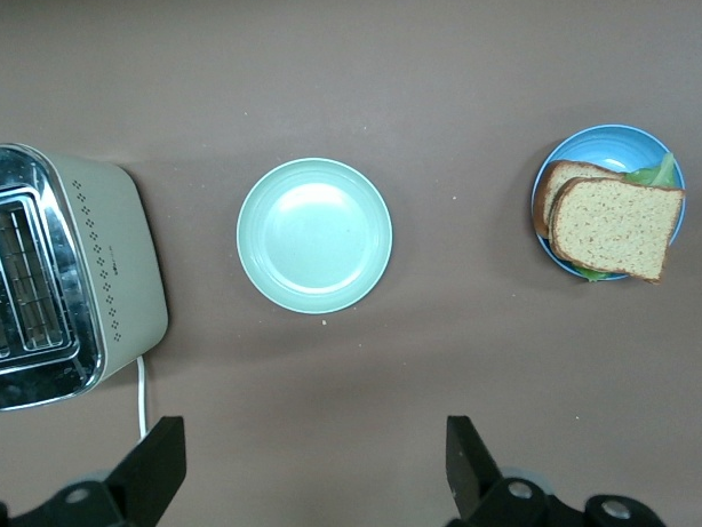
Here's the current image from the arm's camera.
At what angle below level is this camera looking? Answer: around 84 deg
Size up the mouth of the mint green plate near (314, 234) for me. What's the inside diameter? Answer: around 18.4 centimetres
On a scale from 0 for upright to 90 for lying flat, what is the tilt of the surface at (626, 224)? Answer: around 87 deg
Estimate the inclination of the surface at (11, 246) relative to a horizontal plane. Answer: around 68 deg
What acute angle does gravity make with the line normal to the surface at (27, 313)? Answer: around 48 deg
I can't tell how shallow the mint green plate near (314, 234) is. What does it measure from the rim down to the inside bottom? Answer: around 1.5 centimetres
